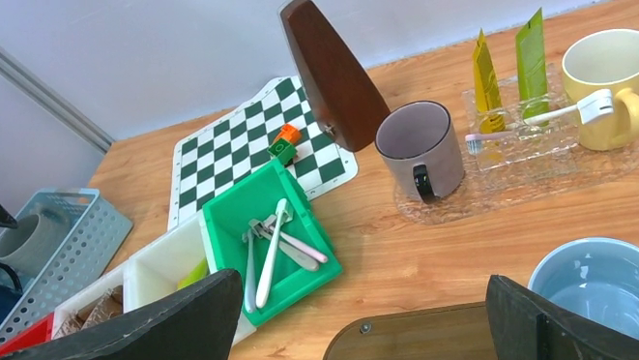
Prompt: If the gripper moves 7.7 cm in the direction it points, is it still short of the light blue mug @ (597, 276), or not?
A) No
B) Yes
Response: B) Yes

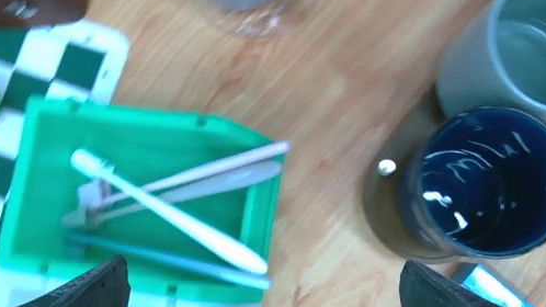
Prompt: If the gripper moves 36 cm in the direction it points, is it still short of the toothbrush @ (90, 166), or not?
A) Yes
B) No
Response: B) No

